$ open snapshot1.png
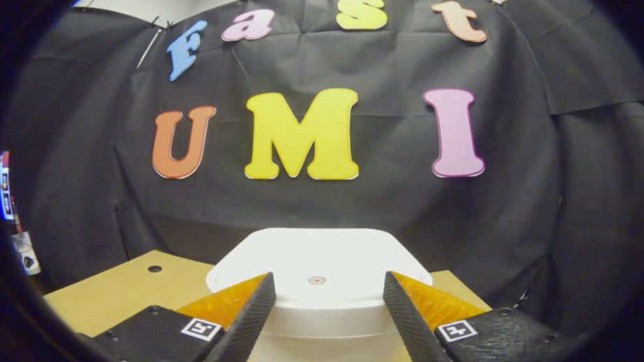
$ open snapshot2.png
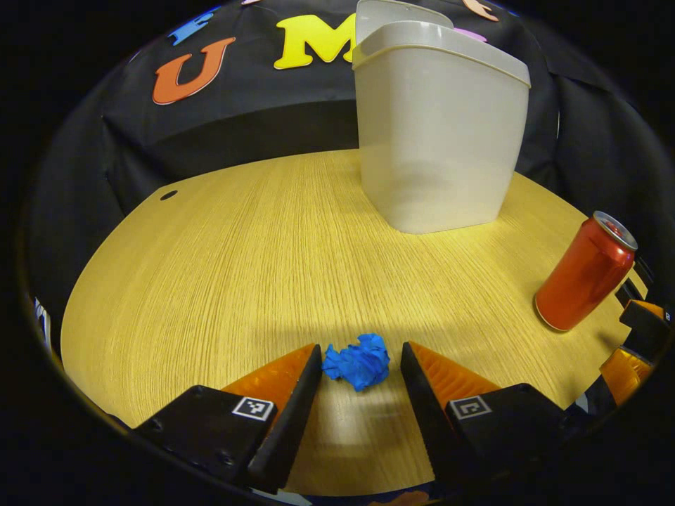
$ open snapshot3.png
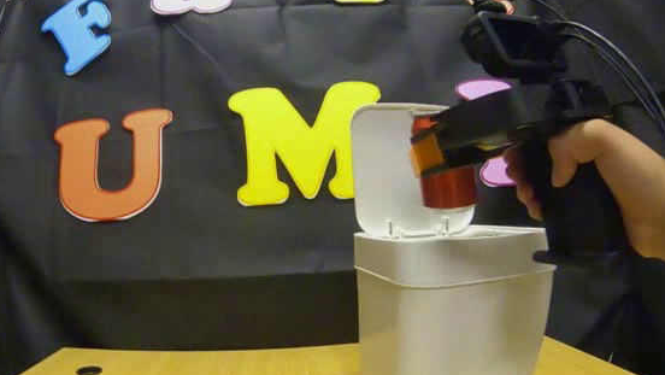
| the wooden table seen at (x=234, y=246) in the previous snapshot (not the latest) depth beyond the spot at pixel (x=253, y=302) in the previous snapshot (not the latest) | 6.5 centimeters |
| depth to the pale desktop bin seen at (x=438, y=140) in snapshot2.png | 16.3 centimeters |
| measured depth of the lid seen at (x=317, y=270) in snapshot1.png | 19.3 centimeters |
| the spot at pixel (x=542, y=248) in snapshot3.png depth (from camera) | 33.4 centimeters |
